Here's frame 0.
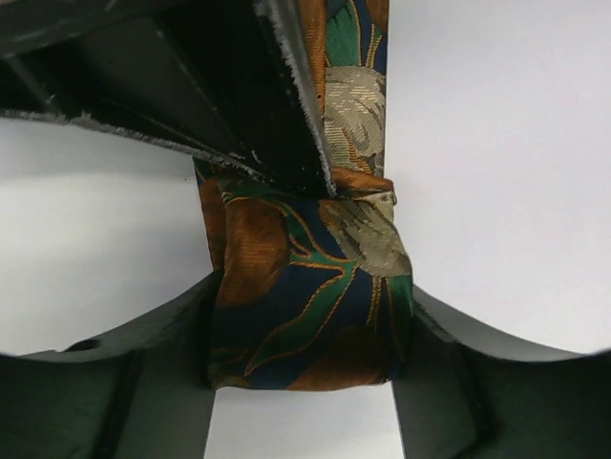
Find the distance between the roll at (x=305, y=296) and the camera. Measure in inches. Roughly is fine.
4 inches.

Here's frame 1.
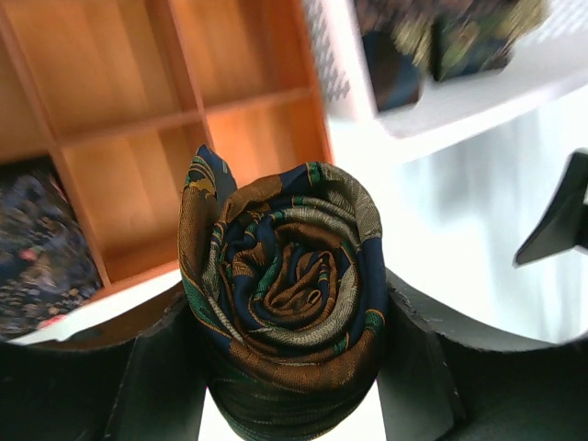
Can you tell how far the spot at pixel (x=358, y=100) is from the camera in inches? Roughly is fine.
9 inches.

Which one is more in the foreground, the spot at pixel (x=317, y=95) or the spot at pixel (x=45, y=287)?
The spot at pixel (x=45, y=287).

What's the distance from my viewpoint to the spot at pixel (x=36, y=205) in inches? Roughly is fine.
7 inches.

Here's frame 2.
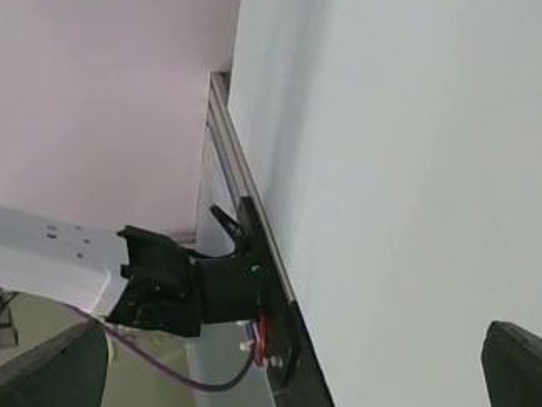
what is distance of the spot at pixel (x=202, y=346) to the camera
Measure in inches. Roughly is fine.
39 inches.

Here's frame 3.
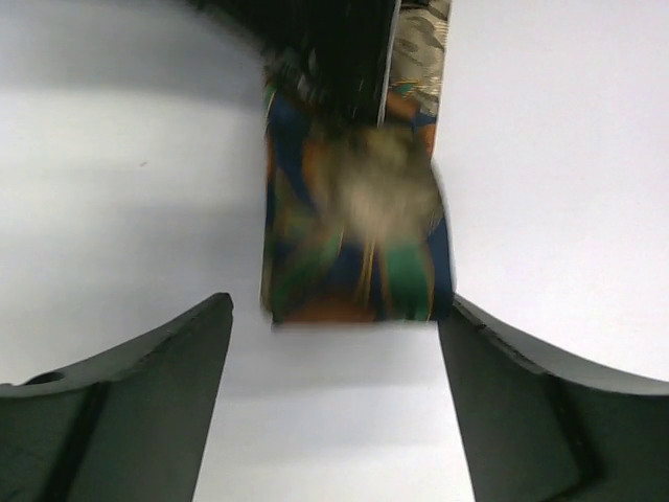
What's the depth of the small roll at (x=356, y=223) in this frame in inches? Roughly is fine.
5 inches.

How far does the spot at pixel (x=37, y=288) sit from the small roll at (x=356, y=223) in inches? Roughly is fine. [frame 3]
5 inches.

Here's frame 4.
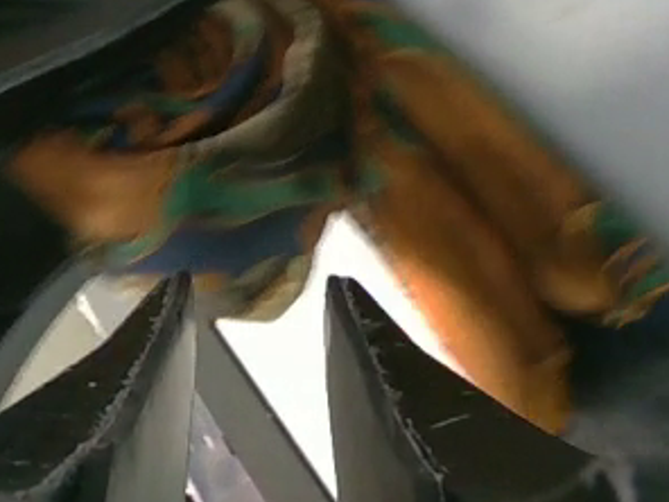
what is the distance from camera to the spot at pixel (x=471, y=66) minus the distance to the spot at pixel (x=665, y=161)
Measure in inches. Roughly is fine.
1 inch.

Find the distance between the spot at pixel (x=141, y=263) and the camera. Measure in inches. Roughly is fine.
6 inches.

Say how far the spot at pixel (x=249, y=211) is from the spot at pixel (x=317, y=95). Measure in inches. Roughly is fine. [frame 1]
7 inches.

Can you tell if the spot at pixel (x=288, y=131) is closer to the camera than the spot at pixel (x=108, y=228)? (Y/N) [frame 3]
Y.

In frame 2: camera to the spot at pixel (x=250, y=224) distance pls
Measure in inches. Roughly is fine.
26 inches.

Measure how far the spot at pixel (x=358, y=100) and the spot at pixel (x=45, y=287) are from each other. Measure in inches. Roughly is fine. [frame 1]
8 inches.

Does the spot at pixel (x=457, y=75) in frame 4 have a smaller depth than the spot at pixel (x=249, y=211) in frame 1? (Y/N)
N.

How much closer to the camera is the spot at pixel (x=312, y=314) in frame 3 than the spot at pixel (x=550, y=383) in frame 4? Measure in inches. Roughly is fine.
1 inch.

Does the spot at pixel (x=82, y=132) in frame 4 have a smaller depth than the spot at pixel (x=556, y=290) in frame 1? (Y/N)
Y.

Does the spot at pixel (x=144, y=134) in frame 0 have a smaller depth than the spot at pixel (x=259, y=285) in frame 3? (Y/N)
Y.

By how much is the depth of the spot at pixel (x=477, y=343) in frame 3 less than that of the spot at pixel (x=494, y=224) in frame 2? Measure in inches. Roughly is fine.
7 inches.

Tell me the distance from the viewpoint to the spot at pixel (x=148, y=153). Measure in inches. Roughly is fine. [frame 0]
5 inches.

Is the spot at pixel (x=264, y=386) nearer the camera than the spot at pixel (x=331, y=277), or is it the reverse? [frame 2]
The spot at pixel (x=331, y=277).

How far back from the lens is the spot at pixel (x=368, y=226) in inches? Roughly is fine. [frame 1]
4 inches.

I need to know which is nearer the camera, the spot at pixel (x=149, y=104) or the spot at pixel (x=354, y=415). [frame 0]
The spot at pixel (x=149, y=104).

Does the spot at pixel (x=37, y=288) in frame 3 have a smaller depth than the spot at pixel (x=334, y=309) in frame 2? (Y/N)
Y.

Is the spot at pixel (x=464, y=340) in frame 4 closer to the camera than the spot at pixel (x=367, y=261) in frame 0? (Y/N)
N.

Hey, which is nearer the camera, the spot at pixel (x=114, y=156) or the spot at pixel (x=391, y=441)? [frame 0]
The spot at pixel (x=114, y=156).

